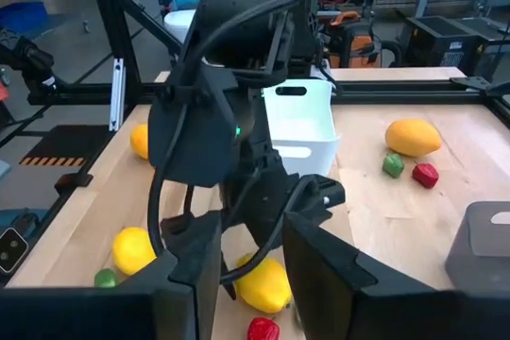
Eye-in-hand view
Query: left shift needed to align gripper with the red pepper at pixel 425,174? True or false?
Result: False.
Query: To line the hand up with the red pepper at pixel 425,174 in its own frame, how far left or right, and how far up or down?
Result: It's 27.8 centimeters right and 10.0 centimeters down in the gripper's frame.
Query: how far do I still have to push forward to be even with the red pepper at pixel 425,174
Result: I'd say 31.2 centimeters.
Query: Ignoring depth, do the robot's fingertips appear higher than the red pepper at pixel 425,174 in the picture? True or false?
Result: False.
